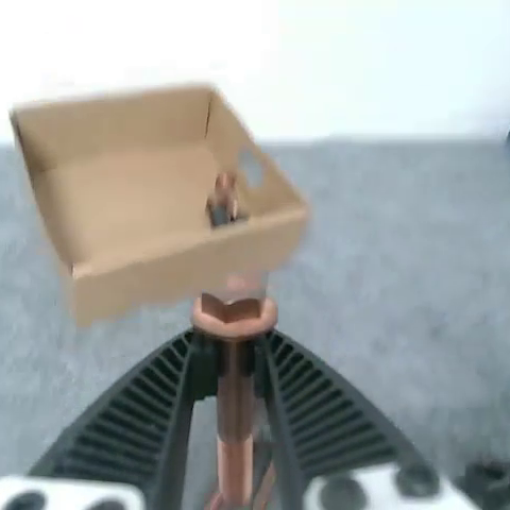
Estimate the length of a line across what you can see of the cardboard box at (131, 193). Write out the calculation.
Physical span ~ 20.1 cm
Edge pixels: (43, 221), (263, 152)
Span in the image = sqrt((263 - 43)**2 + (221 - 152)**2) = 231 px
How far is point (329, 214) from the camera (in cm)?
49.3
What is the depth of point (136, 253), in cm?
32.5
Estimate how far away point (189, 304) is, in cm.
38.8
